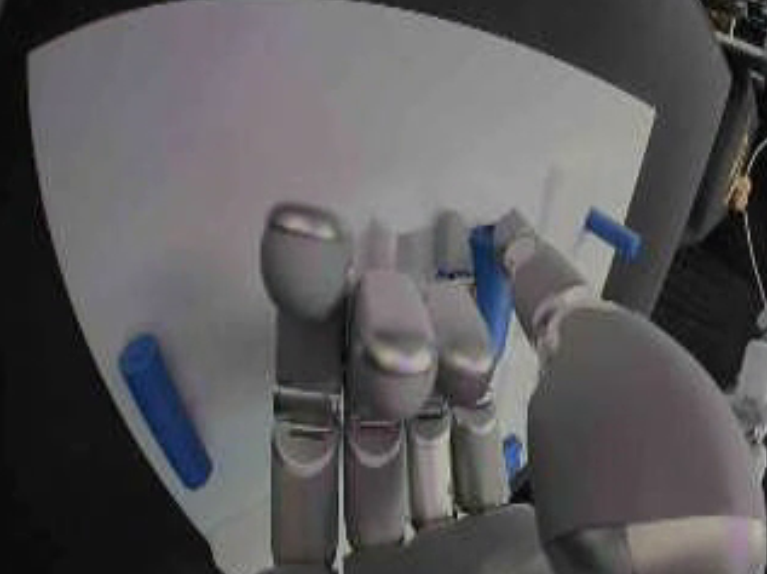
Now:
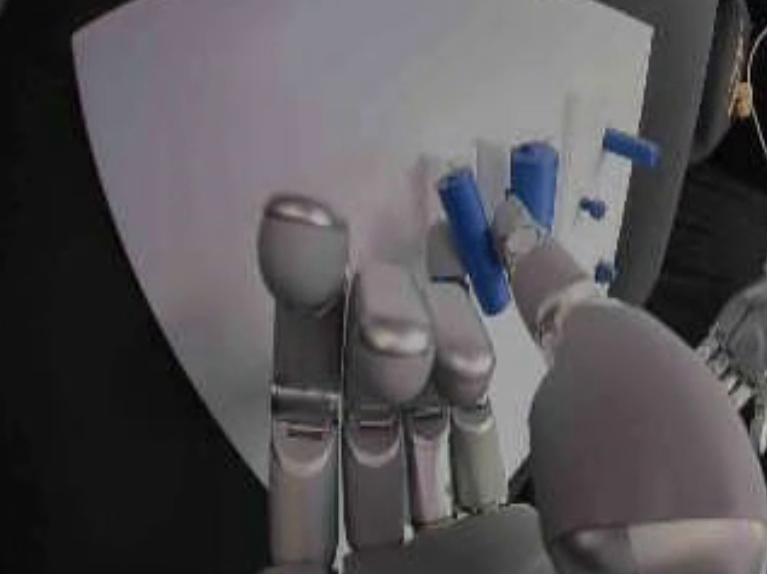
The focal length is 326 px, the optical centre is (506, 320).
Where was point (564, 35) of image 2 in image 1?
[559, 109]
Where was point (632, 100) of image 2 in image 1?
[624, 183]
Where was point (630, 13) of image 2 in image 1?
[633, 93]
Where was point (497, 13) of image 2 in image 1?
[487, 76]
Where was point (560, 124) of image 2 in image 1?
[539, 200]
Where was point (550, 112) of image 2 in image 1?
[530, 186]
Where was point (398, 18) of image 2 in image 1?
[377, 66]
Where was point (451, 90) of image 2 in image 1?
[425, 149]
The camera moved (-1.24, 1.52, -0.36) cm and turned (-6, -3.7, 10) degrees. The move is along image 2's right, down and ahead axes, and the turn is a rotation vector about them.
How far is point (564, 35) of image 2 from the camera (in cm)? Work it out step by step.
In image 1: (559, 109)
Lens distortion: too large to triangulate
Depth ≈ 16.7 cm
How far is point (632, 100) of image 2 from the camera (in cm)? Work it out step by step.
In image 1: (624, 183)
Lens distortion: too large to triangulate
Depth ≈ 27.1 cm
